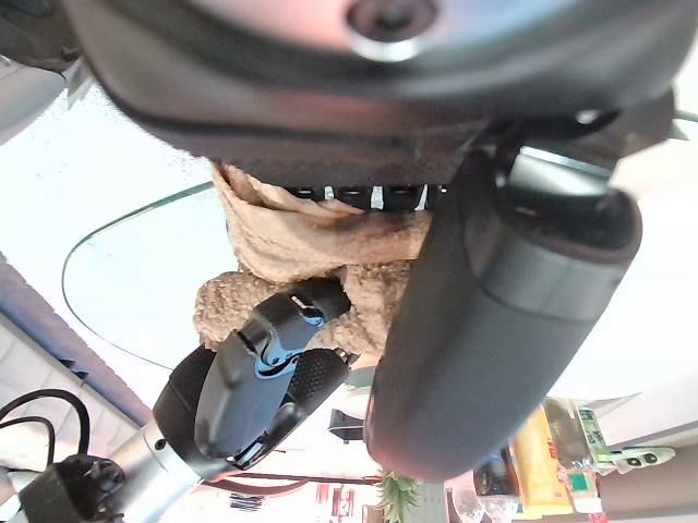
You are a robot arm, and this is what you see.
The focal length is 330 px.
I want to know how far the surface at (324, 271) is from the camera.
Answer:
About 14.7cm
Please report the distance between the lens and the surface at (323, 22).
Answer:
About 4.1cm
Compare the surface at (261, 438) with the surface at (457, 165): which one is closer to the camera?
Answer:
The surface at (457, 165)
